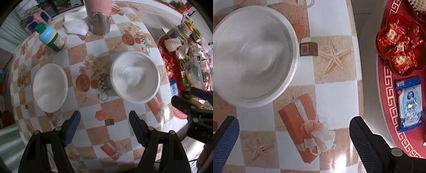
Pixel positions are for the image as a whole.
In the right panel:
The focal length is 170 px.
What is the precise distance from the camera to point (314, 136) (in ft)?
0.747

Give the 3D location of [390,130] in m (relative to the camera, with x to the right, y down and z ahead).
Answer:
(0.208, 0.127, 0.440)

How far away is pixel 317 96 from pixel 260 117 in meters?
0.090

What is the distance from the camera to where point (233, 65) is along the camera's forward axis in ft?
0.717

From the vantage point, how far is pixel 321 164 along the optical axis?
9.04 inches

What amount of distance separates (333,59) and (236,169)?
0.238 metres

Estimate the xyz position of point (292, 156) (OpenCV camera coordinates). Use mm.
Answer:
(-37, 105, 231)

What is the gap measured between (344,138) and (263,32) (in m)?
0.193

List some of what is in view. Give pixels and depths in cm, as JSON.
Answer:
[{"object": "deeper white foam bowl", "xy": [252, 56], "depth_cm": 22.6}]

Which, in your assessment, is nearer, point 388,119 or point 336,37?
point 336,37

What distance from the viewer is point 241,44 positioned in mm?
224

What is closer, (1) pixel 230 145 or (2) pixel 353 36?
(1) pixel 230 145

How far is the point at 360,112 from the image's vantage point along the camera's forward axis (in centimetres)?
23.9

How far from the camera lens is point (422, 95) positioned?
43.5cm

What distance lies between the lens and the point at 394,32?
15.19 inches

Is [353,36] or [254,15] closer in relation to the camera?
[254,15]

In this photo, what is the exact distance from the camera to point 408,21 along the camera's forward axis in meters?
0.392
